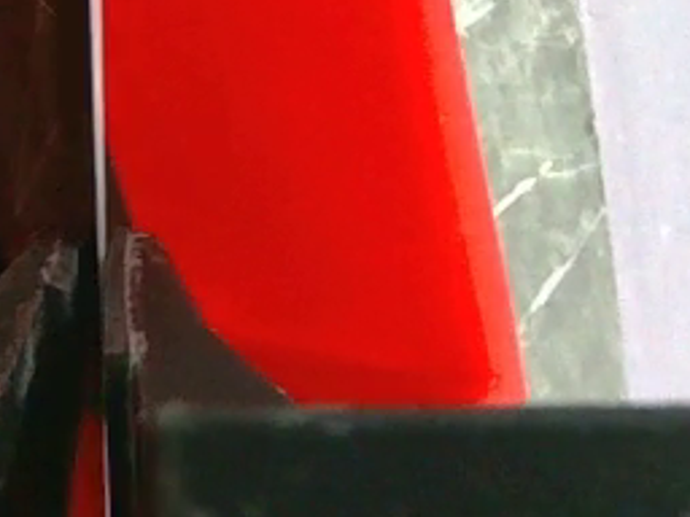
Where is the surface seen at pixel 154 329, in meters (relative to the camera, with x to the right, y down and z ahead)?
(-0.018, 0.007, 0.107)

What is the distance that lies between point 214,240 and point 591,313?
0.25 meters

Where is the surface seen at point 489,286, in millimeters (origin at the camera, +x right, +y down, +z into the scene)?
(21, 4, 184)

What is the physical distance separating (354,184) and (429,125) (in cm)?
1.7

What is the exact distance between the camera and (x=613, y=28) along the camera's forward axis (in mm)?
399

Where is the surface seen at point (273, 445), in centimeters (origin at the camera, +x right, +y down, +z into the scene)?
(-0.2, 0.5, 3.6)

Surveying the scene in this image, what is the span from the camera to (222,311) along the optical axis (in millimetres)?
211

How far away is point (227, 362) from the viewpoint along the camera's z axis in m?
0.10

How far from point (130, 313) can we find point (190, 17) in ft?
0.25

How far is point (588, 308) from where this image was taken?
0.42 metres

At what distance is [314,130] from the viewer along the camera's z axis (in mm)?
177

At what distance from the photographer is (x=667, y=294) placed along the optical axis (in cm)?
43.3

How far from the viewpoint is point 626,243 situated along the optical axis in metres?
0.43

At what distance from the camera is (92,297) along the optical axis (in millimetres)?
133

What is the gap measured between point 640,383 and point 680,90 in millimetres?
114

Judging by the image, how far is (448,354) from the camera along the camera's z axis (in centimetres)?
18.8

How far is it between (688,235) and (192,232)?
25.8 cm
